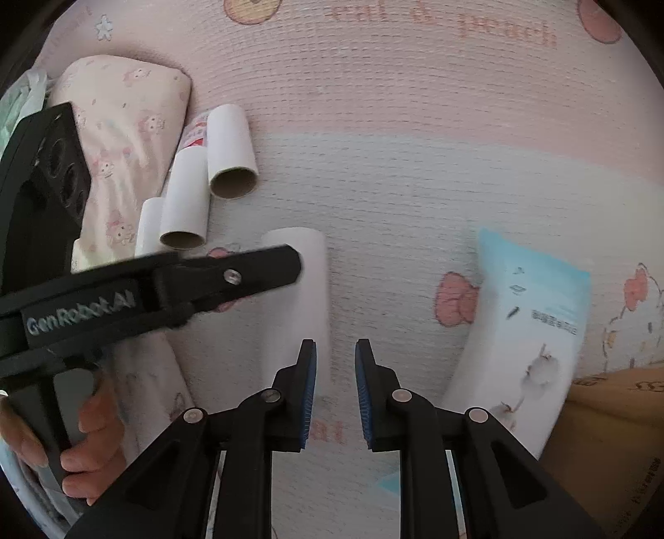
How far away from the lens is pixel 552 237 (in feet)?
0.458

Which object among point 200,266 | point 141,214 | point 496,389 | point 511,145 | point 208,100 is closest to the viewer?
point 200,266

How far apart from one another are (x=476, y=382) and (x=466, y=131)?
19.3 cm

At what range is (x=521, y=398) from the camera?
9.5 cm

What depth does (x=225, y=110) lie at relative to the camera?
20.2 cm

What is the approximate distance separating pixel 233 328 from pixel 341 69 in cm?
25.1

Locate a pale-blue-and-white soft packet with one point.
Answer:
(527, 332)

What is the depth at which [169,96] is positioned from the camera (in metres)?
0.217

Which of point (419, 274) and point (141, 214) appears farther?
point (141, 214)

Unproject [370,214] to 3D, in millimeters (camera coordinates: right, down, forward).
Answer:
(27, -46, 181)

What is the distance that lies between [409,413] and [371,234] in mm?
131

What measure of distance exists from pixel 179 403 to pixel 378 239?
0.196 metres

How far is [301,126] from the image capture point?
0.214 m

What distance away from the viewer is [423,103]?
0.583ft

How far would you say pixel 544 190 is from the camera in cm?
14.6

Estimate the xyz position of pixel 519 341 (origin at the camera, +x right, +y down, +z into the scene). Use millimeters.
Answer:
(96, 32, 104)

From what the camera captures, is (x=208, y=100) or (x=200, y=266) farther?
(x=208, y=100)

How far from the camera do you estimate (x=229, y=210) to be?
21.5 centimetres
